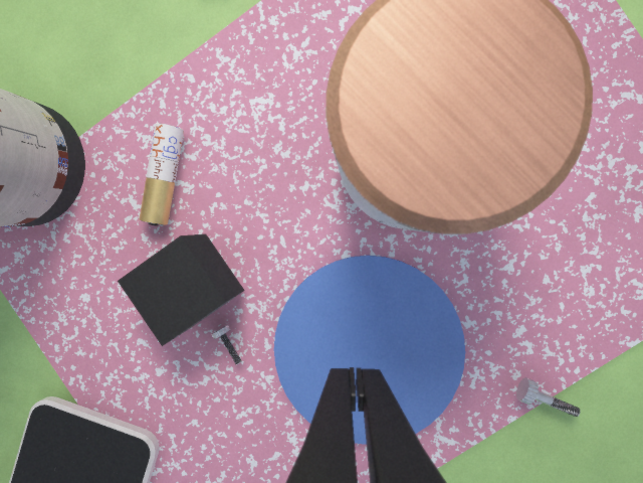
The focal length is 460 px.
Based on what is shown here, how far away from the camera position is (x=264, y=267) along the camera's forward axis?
24.3 centimetres

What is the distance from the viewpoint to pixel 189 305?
0.210 meters

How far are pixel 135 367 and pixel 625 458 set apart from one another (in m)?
0.261

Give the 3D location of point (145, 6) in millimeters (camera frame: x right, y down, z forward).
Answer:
(-94, -124, 245)

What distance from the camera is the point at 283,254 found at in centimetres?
24.2

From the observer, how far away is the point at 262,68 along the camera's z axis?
23.9 cm

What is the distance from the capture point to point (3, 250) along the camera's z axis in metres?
0.254

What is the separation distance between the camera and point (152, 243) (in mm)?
247

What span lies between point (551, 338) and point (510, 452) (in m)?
0.063

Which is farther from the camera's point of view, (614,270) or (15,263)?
(15,263)

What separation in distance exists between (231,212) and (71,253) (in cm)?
9.1

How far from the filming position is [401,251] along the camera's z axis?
0.238 meters

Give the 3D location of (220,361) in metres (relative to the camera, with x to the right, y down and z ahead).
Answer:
(-0.054, 0.064, 0.247)

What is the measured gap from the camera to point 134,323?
0.820ft

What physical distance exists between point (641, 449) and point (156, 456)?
0.828 feet

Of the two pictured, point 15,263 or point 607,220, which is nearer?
point 607,220
